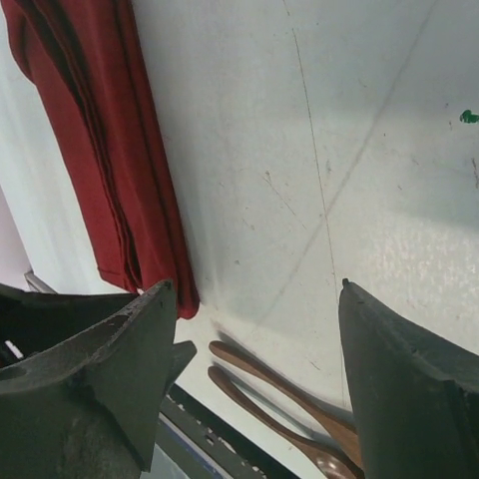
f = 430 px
[INFO] the cloth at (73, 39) L-R distance from jaws (inches; use signs: + is right): -4.9
[INFO] forward reach from the fingertips to the cloth (inches): 8.2
